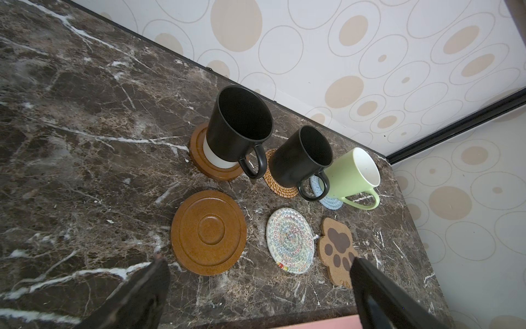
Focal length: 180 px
I want the one farther from the camera, the black cup seen at <302, 158> or the blue-grey coaster.
the blue-grey coaster

how wide is the black cup seen at <302, 158>, more than 6 centimetres? Yes or no?
yes

